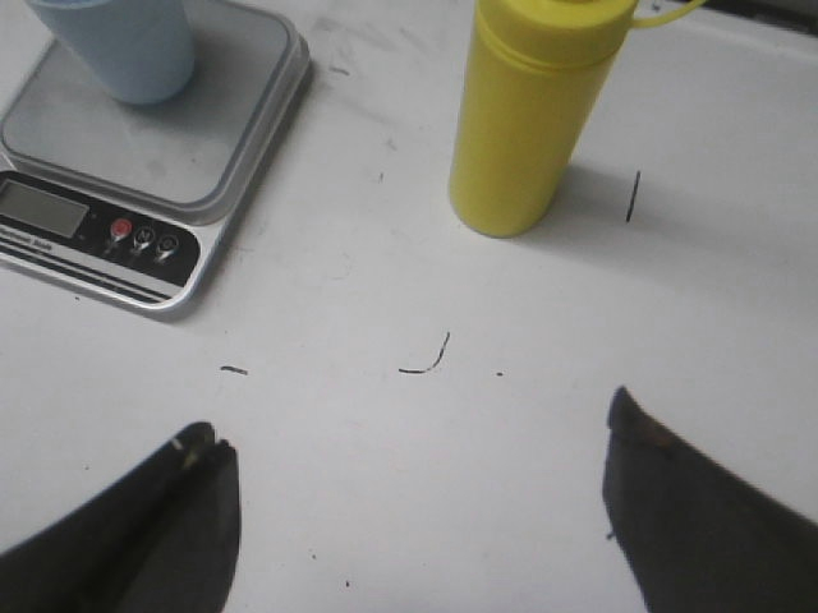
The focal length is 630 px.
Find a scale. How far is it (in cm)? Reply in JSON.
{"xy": [123, 194], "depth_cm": 35.1}
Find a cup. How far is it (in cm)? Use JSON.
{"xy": [134, 44], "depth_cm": 31.5}
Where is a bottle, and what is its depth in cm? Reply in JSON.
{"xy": [541, 54], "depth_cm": 24.2}
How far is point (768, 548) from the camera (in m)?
0.070
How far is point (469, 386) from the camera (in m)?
0.347
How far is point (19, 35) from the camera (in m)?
0.433
